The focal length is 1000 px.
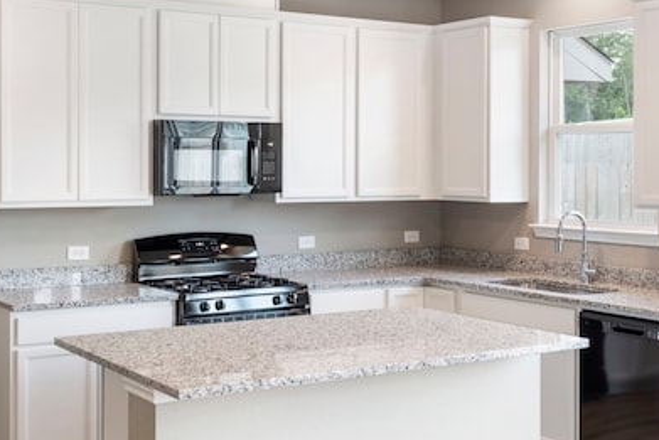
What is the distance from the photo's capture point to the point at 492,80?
5.66 metres

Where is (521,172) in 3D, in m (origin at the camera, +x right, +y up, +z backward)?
(1.11, 0.27, -5.78)

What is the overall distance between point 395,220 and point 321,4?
1432 millimetres

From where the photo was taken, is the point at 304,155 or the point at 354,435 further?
the point at 304,155

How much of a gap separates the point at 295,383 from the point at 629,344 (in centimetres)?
218

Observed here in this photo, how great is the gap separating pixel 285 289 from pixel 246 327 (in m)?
1.50

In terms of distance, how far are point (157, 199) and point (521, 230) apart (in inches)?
83.4

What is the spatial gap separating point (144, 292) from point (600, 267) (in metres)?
2.40

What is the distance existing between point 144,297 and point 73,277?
0.63 metres

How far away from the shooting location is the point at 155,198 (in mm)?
5414

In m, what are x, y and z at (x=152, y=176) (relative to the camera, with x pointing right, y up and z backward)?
(-0.90, 0.22, -5.09)

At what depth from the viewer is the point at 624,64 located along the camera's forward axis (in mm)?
5318

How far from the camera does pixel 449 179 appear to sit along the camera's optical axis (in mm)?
5937

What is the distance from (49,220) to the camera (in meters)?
5.13

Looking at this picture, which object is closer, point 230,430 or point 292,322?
point 230,430

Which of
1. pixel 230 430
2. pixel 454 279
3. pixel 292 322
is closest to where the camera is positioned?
pixel 230 430

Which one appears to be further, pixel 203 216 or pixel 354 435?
pixel 203 216

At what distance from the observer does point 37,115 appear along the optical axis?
4.76 metres

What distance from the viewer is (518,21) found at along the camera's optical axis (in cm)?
568

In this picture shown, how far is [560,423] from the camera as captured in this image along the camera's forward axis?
4.91 m

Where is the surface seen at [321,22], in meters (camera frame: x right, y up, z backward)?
(-0.05, 1.11, -5.59)

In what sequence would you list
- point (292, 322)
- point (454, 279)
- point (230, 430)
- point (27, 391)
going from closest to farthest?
point (230, 430)
point (292, 322)
point (27, 391)
point (454, 279)

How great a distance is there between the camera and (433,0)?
6410 millimetres
